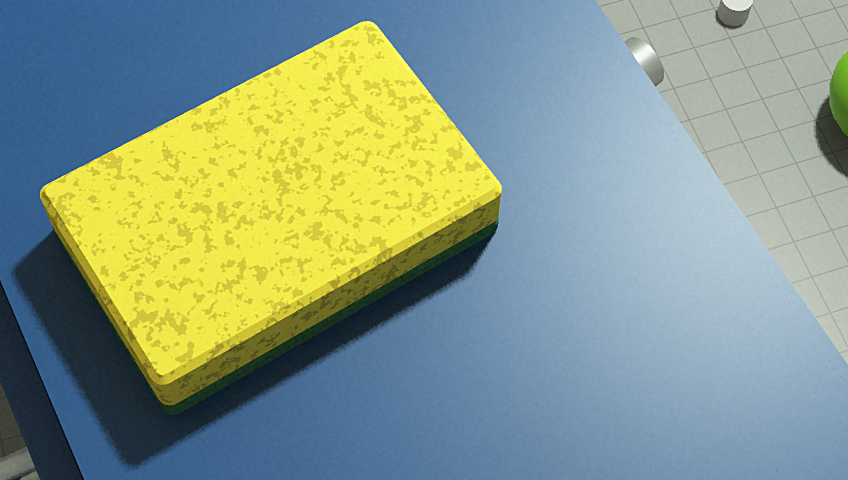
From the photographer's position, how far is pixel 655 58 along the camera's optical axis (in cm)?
91.9

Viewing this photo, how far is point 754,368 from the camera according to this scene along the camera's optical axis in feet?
1.475

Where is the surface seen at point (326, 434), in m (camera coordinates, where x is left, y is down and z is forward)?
(0.027, 0.055, 0.439)

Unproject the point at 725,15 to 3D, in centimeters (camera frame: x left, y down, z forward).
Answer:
(-18.6, -13.9, 96.3)

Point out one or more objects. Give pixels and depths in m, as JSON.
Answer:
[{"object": "sponge", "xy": [271, 213], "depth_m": 0.445}]

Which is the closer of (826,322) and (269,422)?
(269,422)

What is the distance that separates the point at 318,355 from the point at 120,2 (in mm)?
144

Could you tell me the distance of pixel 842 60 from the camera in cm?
90.0

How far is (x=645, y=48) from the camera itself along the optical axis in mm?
919

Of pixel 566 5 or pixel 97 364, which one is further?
pixel 566 5

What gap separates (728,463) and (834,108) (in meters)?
0.511

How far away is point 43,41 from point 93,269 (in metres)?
0.103

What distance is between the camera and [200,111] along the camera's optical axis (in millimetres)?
462

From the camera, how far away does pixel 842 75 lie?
893mm

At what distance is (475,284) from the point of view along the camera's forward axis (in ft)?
1.515

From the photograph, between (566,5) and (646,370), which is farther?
(566,5)

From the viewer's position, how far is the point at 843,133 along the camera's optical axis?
93.1cm

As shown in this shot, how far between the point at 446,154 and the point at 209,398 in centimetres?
9.8
